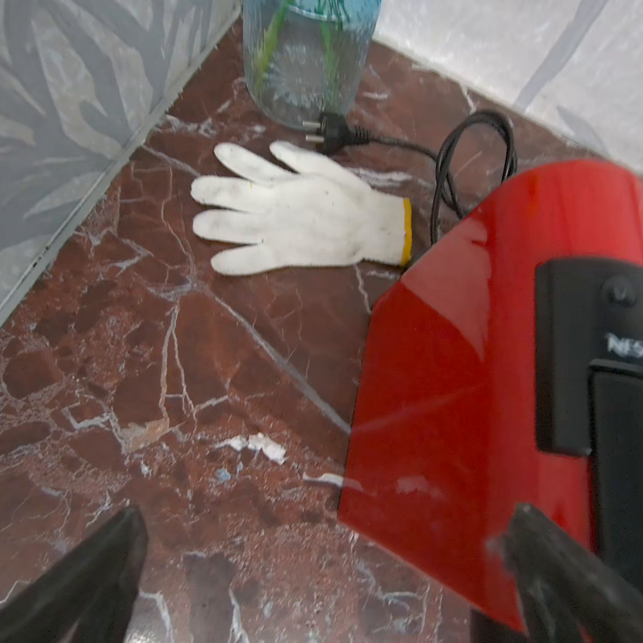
To line the white work glove at pixel (304,211) up with the gripper, the robot's other arm would have to move it in this image to the right.
The white work glove at pixel (304,211) is the target; the vertical direction the red machine at pixel (483,362) needs to travel in the image is up.
The correct sideways move for the gripper to avoid the red machine at pixel (483,362) is to the left.
Relative to the red machine at pixel (483,362), the white work glove at pixel (304,211) in camera depth is farther.
